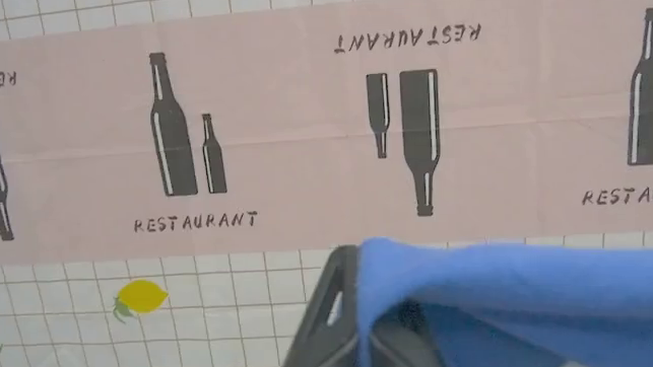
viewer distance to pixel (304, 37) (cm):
62.6
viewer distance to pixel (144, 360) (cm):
73.6
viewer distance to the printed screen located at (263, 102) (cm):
64.6
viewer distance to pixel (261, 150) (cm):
65.8
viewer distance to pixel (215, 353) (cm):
72.0
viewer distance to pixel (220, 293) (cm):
70.2
